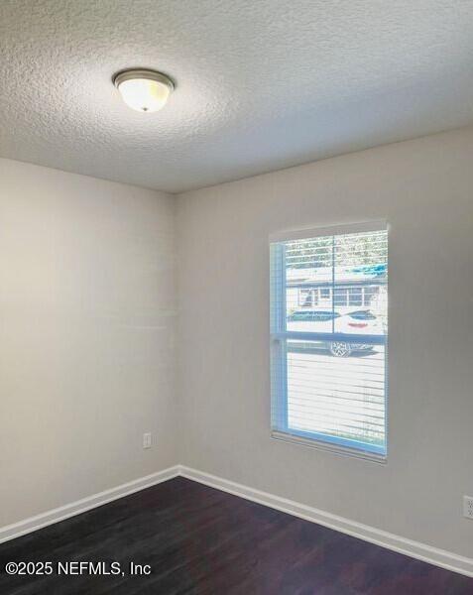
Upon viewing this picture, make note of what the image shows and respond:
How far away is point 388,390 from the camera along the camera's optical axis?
2.84 metres

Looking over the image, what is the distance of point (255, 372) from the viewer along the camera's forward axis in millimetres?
3541

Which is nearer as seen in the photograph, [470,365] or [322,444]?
[470,365]

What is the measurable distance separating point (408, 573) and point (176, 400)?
223 cm

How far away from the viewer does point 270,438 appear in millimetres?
3447

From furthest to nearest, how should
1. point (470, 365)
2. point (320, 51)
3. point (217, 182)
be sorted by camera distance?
point (217, 182)
point (470, 365)
point (320, 51)

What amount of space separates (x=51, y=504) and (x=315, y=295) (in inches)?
92.5

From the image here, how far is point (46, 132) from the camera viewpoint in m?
2.56

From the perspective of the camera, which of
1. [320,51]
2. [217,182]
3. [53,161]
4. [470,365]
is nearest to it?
[320,51]

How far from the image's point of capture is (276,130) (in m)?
2.56

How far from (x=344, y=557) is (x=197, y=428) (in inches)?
64.0

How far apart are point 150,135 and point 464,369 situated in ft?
7.17

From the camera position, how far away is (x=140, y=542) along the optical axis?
9.53 ft

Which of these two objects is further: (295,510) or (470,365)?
(295,510)

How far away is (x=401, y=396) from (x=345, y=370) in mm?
394

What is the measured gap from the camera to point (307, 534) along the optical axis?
298 cm

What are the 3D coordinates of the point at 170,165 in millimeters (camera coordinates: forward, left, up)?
(3193, 460, 916)

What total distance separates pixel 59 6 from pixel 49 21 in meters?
0.10

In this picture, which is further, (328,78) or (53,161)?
(53,161)

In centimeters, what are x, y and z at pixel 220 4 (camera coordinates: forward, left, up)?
(147, 5, 93)

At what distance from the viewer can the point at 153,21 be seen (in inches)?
61.1

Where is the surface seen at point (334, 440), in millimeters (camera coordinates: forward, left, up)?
(3102, -660, -963)

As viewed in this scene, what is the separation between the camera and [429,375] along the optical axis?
2680 millimetres
